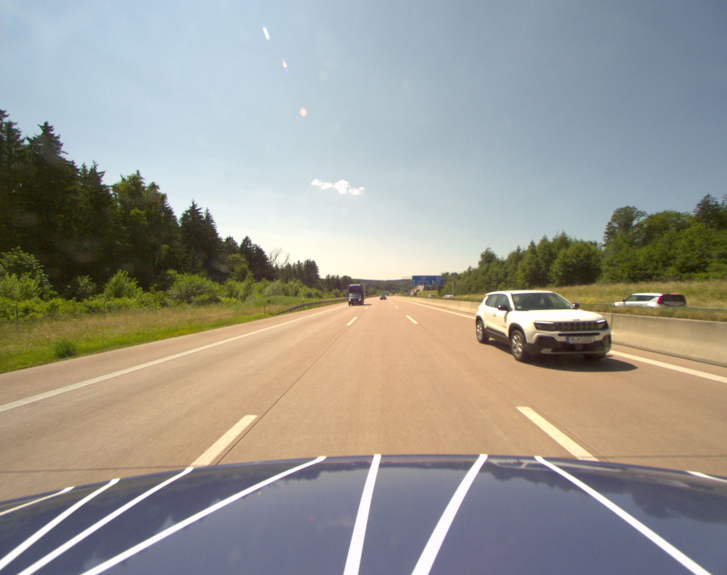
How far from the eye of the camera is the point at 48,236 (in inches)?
1864

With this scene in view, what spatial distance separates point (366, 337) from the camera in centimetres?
1210

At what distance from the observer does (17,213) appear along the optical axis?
4602 cm

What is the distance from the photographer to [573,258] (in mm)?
57456

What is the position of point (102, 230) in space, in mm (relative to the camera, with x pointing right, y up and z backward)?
(-37169, 8042, -47024)

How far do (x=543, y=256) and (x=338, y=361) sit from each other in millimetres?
74631

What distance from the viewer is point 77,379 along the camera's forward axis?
7082 millimetres

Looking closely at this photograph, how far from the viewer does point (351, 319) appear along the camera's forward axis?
20.7m

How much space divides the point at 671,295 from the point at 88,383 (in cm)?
4464

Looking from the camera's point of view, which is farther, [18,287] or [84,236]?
[84,236]

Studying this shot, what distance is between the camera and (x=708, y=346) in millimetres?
5887

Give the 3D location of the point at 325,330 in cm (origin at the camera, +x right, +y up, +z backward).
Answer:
(-175, -205, -1476)

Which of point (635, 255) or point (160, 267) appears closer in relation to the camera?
point (635, 255)

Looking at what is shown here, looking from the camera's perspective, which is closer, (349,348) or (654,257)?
(349,348)

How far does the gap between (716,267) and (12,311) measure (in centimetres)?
6670

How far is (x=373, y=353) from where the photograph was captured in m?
8.72

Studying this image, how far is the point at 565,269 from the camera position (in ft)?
192

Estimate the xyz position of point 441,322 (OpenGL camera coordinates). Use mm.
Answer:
(4391, -1968, -17325)

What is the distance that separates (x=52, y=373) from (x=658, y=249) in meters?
61.8

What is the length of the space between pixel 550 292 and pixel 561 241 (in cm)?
1910

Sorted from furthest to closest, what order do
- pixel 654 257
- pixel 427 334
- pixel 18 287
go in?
pixel 654 257 → pixel 18 287 → pixel 427 334

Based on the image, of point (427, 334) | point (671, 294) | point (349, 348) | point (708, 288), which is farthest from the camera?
point (671, 294)

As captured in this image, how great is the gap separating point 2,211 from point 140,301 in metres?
22.5
